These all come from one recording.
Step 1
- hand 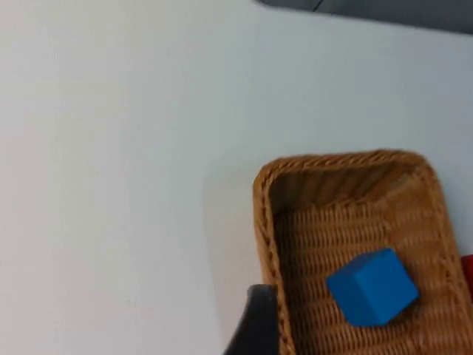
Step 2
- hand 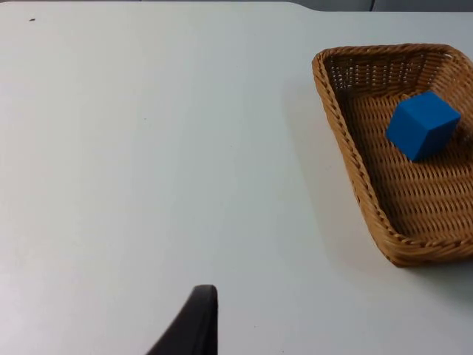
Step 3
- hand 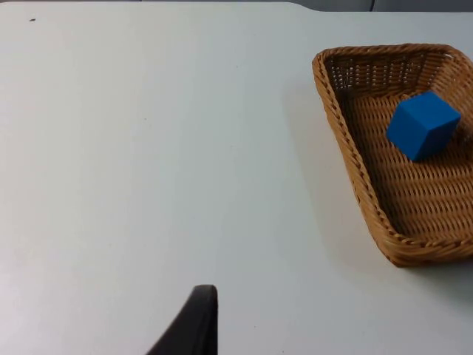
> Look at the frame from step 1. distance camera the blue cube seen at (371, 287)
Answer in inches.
roughly 15.7 inches
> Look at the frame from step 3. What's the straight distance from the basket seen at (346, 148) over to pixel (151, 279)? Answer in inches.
roughly 9.2 inches
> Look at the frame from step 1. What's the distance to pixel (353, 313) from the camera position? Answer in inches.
roughly 16.6 inches
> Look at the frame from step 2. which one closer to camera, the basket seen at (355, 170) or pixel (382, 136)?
the basket seen at (355, 170)
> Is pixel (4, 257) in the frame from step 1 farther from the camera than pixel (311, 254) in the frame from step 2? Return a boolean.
false
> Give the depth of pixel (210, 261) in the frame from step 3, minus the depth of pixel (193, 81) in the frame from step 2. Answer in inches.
-6.9 inches
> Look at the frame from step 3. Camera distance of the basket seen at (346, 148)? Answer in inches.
roughly 18.3 inches
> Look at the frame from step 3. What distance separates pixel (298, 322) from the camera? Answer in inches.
roughly 16.1 inches
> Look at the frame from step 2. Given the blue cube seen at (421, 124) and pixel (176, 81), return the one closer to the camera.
the blue cube seen at (421, 124)
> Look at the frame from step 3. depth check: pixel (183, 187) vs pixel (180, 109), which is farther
pixel (180, 109)
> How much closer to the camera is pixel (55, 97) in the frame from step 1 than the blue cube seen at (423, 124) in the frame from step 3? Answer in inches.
2.9 inches
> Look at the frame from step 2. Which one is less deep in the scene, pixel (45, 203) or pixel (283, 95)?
pixel (45, 203)
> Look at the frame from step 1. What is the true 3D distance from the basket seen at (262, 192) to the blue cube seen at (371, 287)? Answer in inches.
roughly 5.0 inches
